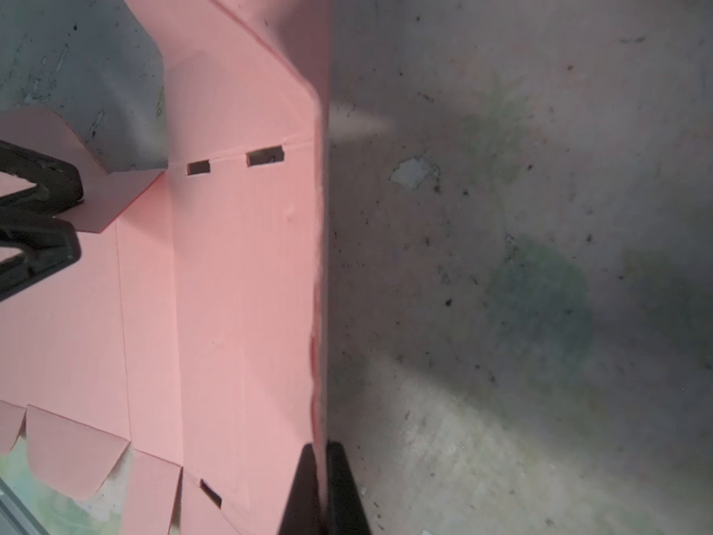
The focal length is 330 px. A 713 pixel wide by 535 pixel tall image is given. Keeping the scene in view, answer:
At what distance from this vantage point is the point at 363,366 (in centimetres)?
14.1

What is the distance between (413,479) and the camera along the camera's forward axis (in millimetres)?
139

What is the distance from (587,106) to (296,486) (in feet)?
0.45

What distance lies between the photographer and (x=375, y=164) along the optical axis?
0.440ft

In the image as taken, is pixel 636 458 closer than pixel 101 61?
Yes

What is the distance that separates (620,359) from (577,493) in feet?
0.15

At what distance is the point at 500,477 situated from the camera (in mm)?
131

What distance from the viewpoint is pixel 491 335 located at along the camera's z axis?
0.420 feet

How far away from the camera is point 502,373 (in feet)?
0.42

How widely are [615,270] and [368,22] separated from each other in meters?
0.12

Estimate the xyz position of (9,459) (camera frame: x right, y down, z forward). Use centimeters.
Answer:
(-26.6, 13.7, 22.3)

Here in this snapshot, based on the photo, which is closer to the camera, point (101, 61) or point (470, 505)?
point (470, 505)

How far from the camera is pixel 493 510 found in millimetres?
132

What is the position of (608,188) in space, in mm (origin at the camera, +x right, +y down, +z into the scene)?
(79, -24, 116)

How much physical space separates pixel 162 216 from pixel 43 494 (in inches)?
9.00

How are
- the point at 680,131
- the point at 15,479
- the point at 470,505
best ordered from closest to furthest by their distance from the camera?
the point at 680,131 → the point at 470,505 → the point at 15,479

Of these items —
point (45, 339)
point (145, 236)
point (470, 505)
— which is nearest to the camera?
point (470, 505)

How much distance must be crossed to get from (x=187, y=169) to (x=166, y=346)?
0.08 metres

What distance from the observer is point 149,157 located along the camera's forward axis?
0.536 ft

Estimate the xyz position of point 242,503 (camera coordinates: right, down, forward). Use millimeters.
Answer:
(-50, 95, 137)

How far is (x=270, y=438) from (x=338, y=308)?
0.06 metres

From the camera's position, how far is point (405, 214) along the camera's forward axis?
13.3 cm

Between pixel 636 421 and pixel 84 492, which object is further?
pixel 84 492
